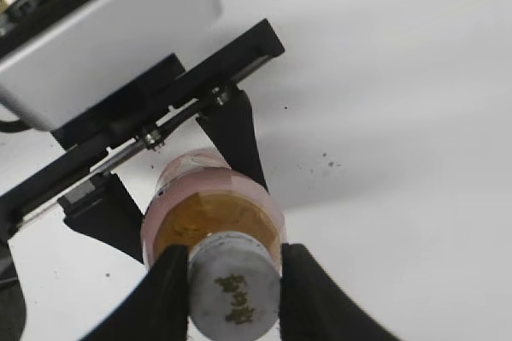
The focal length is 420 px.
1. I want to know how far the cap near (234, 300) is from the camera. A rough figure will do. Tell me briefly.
Around 12 cm.
